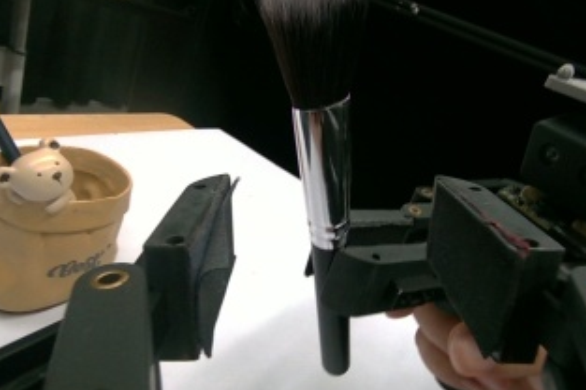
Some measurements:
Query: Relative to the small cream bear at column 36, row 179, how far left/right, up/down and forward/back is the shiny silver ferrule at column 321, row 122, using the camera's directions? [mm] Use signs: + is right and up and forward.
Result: +130, +12, -93
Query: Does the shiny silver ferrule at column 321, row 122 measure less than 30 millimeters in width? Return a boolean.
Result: True
